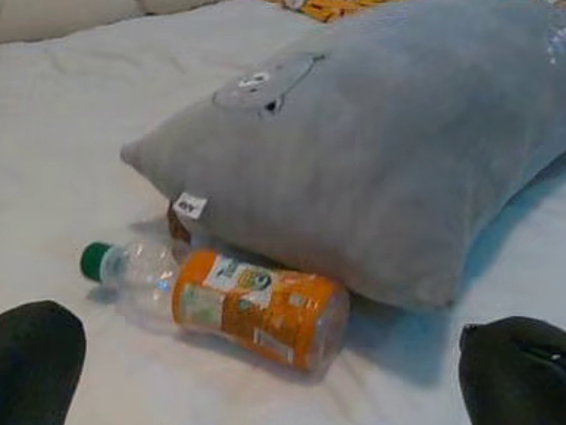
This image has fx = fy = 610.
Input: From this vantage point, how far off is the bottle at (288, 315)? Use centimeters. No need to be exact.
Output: About 34 cm from the camera.
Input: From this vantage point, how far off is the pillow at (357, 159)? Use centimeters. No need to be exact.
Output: About 34 cm from the camera.
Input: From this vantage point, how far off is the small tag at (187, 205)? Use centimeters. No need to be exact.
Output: About 42 cm from the camera.
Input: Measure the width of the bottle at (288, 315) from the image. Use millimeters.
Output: 49 mm wide.
